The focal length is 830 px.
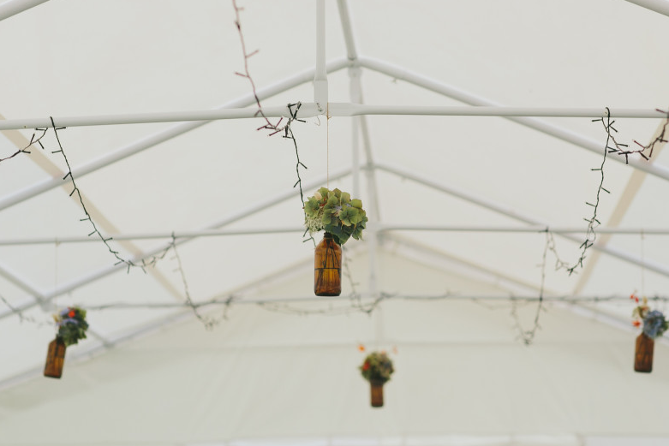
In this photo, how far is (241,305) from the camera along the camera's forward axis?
877cm

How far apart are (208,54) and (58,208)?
1714mm

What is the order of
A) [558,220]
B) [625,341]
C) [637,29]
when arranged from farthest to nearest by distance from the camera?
1. [625,341]
2. [558,220]
3. [637,29]

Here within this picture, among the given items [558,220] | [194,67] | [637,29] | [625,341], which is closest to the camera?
[637,29]

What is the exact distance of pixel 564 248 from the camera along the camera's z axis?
23.0 feet

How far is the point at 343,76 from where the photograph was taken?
5.72m

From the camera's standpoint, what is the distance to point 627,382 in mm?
8246

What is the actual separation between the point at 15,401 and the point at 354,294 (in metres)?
3.80

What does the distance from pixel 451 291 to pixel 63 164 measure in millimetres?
4846

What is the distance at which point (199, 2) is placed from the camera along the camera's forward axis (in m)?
4.34

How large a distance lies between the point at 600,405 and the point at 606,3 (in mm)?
5271

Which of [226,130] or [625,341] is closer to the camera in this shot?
[226,130]

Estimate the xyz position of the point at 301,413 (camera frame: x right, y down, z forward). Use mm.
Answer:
(-340, 1941, 8440)

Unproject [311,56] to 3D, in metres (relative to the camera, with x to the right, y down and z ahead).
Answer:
(-0.15, -1.05, 5.29)

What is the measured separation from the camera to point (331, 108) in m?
3.78

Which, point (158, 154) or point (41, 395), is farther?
point (41, 395)

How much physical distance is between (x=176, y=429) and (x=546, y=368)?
3798mm

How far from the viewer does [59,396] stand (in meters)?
8.55

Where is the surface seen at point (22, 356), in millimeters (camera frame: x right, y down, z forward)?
(-2962, 1269, 7901)

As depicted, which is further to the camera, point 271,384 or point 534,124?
point 271,384

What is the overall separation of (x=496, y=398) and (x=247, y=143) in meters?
4.10

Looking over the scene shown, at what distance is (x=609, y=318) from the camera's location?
8398 millimetres

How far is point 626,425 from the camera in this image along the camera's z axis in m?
8.11
